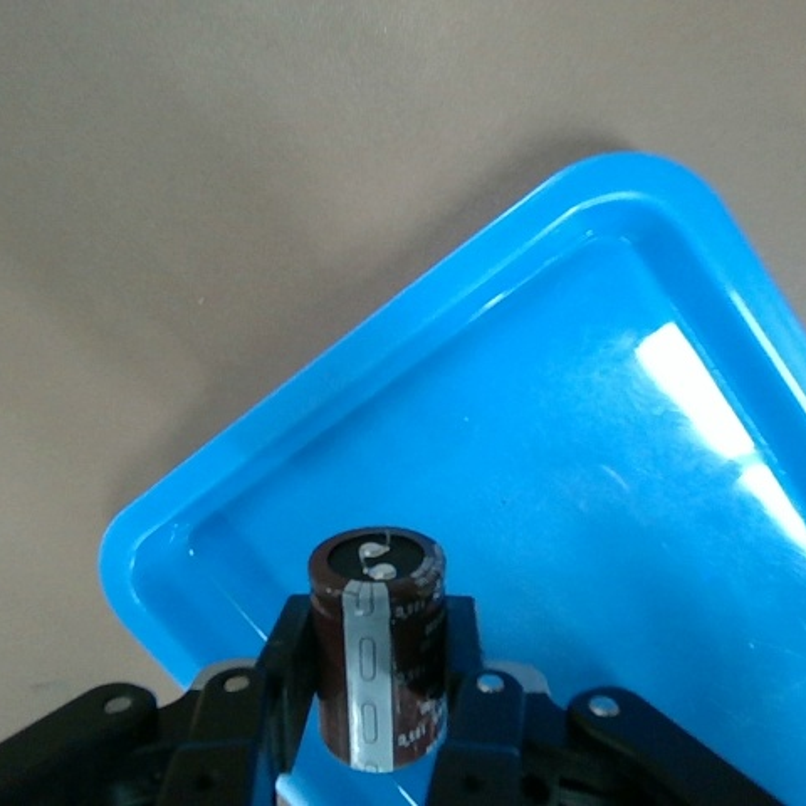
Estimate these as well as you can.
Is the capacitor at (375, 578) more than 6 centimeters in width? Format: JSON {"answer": false}
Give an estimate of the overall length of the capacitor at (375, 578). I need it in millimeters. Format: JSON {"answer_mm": 52}
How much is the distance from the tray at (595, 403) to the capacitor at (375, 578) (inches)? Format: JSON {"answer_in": 5}
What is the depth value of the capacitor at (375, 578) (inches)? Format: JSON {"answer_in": 5}
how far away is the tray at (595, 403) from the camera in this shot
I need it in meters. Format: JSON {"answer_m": 0.24}
